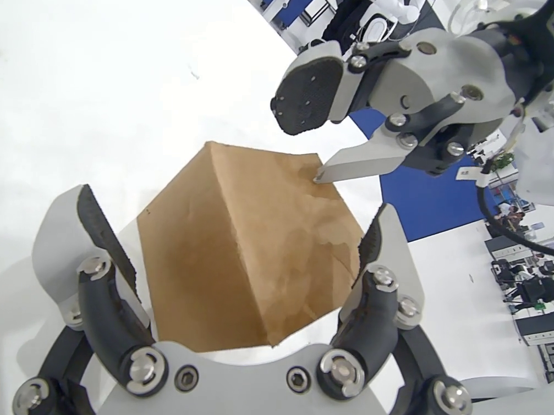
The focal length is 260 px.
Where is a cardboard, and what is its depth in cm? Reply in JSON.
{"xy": [252, 250], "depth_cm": 9.7}
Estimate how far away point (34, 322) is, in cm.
10.9
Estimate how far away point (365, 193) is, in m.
0.416
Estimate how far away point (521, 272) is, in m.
4.035
